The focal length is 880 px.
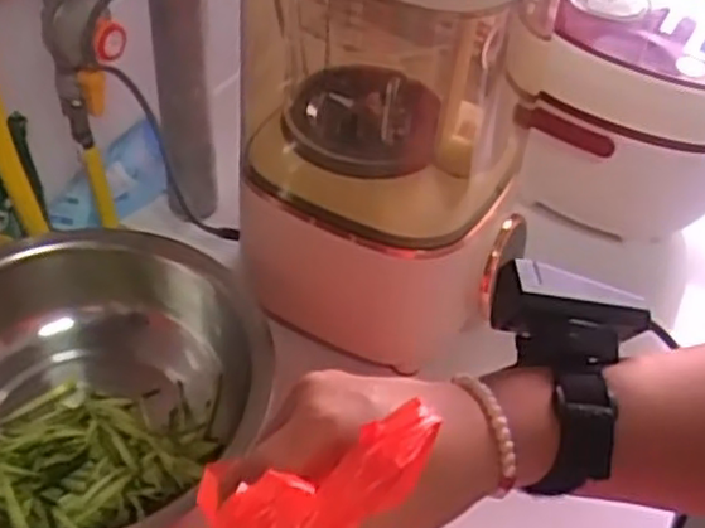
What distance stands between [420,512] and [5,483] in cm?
38.5

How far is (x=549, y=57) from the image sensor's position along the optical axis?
0.767 m

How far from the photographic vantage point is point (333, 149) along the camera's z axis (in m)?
0.675

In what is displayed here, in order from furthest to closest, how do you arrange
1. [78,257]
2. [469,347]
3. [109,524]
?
[469,347] > [78,257] > [109,524]

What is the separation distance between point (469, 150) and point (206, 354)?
27.3 centimetres

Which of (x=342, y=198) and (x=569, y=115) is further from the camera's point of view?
(x=569, y=115)

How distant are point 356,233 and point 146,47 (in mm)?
237

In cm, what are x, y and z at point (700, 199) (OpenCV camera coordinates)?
(33.6, -6.2, 83.7)

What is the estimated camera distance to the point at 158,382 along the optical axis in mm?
747

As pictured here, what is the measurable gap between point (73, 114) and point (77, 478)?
29.6 cm

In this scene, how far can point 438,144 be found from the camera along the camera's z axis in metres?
0.697

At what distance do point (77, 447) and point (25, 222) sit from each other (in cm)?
21.5

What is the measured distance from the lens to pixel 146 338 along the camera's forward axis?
76.0 centimetres

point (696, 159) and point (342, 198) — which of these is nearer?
point (342, 198)

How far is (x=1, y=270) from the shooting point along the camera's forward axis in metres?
0.691

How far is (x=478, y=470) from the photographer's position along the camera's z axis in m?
0.379

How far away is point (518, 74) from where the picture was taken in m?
0.778

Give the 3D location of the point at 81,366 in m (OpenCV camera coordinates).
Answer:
(-0.224, 0.084, 0.740)

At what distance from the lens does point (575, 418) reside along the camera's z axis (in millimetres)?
383

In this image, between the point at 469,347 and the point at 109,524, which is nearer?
the point at 109,524

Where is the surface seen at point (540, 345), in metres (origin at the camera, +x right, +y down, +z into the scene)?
(0.086, 0.037, 0.402)

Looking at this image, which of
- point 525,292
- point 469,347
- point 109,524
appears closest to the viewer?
point 525,292

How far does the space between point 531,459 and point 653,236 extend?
0.581 meters
